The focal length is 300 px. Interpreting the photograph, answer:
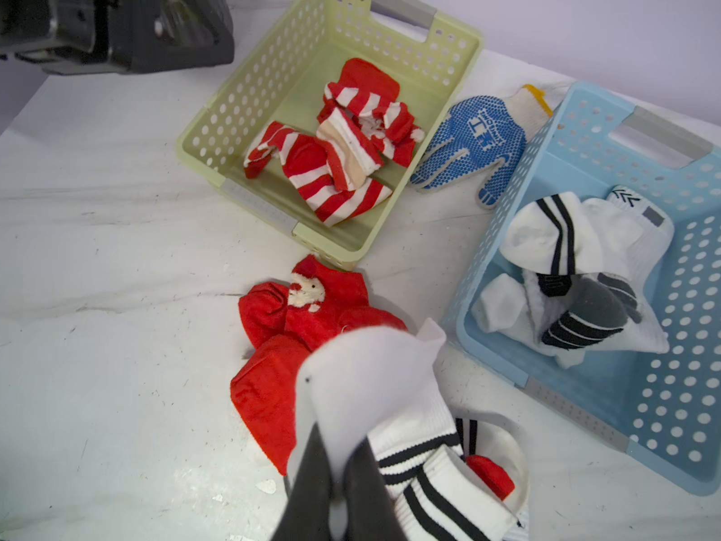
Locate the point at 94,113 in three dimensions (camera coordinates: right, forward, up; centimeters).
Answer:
(-34.9, 36.5, 19.1)

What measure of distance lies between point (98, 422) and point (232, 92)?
13.28 inches

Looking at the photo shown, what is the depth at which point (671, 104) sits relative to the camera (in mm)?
460

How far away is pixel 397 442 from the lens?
0.834 ft

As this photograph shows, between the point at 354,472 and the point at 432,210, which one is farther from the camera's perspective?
the point at 432,210

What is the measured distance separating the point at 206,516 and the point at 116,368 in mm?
160

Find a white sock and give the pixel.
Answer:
(367,374)

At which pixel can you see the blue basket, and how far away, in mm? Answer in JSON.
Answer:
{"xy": [680, 337], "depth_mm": 321}

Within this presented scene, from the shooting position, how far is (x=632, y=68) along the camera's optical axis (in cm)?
43.8

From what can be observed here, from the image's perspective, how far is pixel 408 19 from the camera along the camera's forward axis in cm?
35.9

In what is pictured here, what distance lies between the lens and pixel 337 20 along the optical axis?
1.300 feet

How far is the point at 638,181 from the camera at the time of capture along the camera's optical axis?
380mm

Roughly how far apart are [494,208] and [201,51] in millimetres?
335

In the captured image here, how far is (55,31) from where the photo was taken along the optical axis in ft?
0.34

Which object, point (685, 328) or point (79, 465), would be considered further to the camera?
point (685, 328)

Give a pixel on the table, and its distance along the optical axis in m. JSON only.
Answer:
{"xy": [70, 281], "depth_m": 0.309}

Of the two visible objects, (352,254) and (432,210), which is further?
(432,210)

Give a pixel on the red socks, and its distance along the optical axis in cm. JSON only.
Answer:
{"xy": [310, 309], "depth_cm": 29.7}

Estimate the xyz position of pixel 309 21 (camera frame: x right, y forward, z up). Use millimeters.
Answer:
(-64, 365, 287)

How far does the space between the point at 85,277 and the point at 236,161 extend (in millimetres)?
208

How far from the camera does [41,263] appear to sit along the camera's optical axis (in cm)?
31.1
